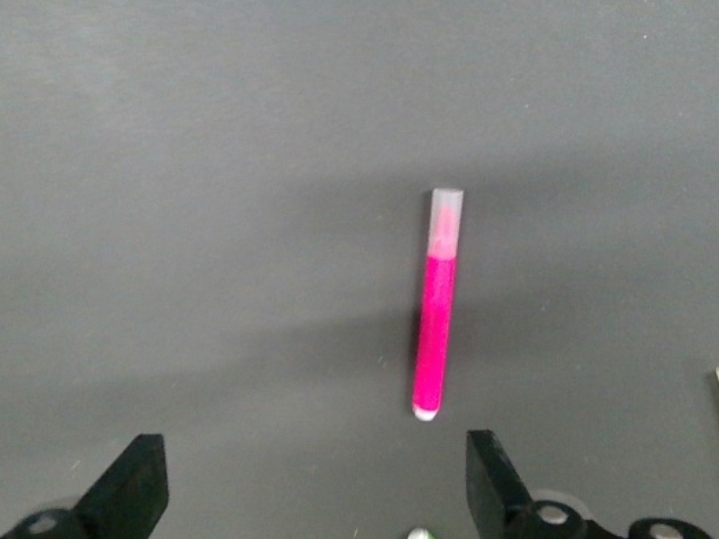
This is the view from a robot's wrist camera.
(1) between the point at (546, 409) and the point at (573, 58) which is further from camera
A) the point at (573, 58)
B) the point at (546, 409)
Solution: B
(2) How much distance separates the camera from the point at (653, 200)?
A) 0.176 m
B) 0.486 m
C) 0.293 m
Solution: C
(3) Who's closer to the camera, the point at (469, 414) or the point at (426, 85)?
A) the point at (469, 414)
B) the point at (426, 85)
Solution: B
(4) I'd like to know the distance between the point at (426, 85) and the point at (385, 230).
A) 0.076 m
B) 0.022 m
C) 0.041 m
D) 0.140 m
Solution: A
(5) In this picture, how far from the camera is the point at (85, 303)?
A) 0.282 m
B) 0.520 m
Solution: A
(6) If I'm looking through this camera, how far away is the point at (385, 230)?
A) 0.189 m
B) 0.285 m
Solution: B
